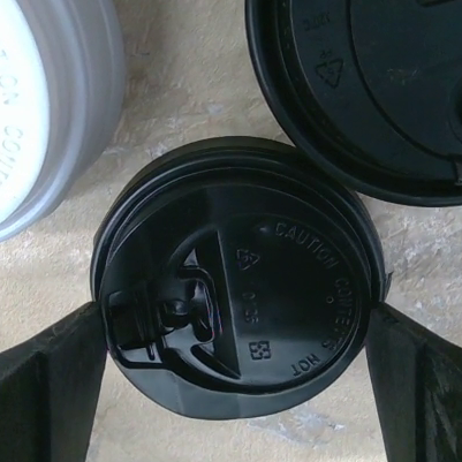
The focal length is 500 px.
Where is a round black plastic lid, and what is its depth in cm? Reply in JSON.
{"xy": [237, 275], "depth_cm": 13.9}
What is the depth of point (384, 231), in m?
0.15
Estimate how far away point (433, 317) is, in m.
0.17
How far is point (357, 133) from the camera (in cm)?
10.3
